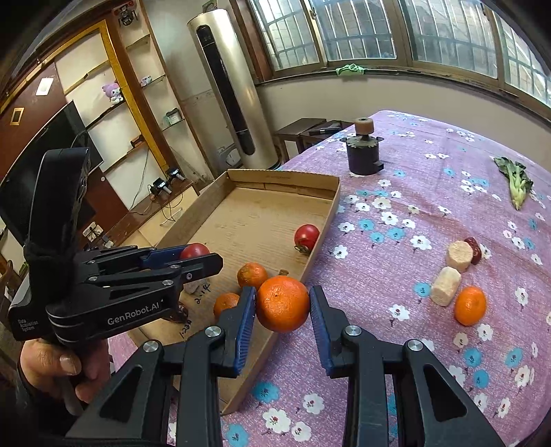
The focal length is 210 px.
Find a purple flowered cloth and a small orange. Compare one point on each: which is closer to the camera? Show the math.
Purple flowered cloth: at (440, 189), depth: about 25.8 cm
Small orange: at (251, 275), depth: about 20.8 cm
Compare the depths: 20.8 < 25.8
Answer: small orange
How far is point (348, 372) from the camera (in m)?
0.066
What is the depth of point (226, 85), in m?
1.391
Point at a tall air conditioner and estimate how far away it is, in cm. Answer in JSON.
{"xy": [224, 62], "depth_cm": 125.3}
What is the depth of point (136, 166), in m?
1.553
